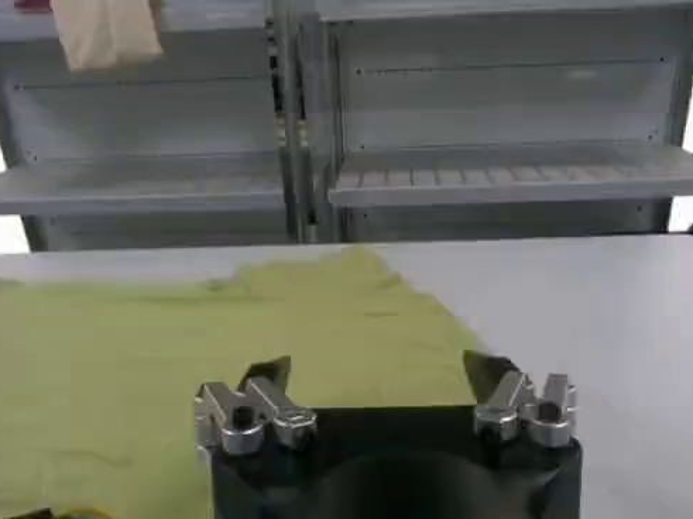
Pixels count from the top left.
need distance the green fabric @ 124,367 to the spot at 500,174
In centimetres, please. Roughly is fine.
Answer:
~90 cm
Give an estimate of the distance between the spot at 395,318 and the spot at 398,71. In centimetres, please. Roughly is fine.
Answer:
~100 cm
The green fabric @ 124,367 is how far from the camera? In centimetres, please. Roughly is fine.
Answer:
~37 cm
how far away is the spot at 500,174 from the camera in this shot
In centimetres, please. Roughly is fine.
Answer:
~105 cm
How much extra distance from the camera does the spot at 398,71 have compared with the spot at 130,43? In centimetres, please. Roughly is fine.
Answer:
~32 cm
The spot at 275,236 or the spot at 160,435: which one is nearer the camera?
Answer:
the spot at 160,435
So how far away from us is the spot at 395,318 in this picture? In centimetres, please. Roughly is fine.
Answer:
~41 cm
